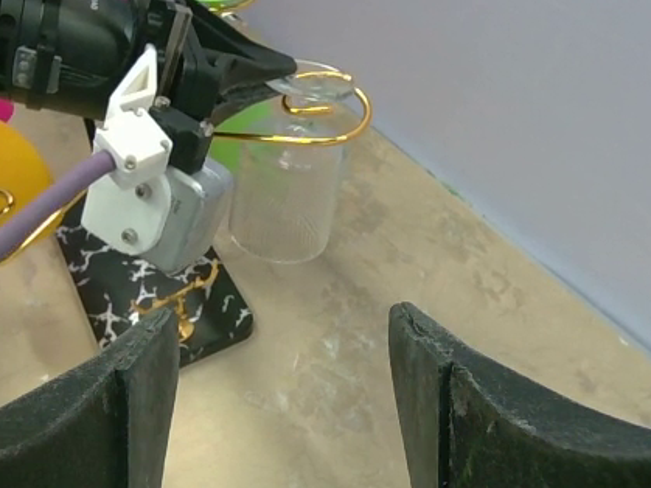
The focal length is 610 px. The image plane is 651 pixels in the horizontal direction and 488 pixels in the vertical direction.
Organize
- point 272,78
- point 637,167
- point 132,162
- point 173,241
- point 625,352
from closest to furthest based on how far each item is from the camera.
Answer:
point 132,162
point 173,241
point 272,78
point 637,167
point 625,352

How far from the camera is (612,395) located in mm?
573

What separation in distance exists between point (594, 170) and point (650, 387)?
20.9cm

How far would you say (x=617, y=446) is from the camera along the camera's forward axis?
0.210ft

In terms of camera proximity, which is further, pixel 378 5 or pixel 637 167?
pixel 378 5

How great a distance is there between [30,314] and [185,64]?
43.0 cm

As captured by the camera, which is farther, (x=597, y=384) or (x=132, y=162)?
(x=597, y=384)

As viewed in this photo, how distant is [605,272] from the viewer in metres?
0.629

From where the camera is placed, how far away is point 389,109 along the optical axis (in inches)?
30.46

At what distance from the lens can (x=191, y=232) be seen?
0.716 feet

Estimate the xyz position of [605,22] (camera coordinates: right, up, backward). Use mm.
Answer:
(233, 185, -523)

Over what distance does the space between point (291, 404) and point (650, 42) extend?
1.381 feet

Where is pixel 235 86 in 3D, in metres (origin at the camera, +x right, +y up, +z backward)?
(-0.046, 0.080, -0.308)

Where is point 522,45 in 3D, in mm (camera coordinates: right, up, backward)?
(186, 188, -591)

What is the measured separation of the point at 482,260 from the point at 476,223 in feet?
0.174

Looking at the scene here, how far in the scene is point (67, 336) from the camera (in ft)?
1.851

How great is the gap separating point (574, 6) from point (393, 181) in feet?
0.885

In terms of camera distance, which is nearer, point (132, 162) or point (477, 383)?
point (477, 383)

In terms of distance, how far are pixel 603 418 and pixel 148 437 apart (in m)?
0.078

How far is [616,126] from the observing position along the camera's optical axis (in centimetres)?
55.5

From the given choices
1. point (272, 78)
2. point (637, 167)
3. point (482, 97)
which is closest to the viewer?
point (272, 78)

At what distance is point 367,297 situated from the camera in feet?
2.035

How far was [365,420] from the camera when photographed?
537 mm
